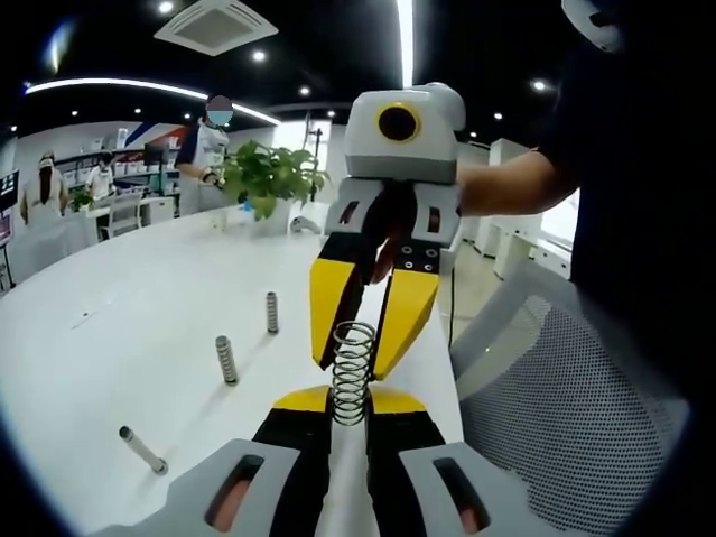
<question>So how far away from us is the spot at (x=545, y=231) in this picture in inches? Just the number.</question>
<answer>134.3</answer>
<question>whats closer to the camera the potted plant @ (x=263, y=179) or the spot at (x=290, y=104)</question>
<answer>potted plant @ (x=263, y=179)</answer>
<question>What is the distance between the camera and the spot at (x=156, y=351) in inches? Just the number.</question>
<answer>7.9</answer>
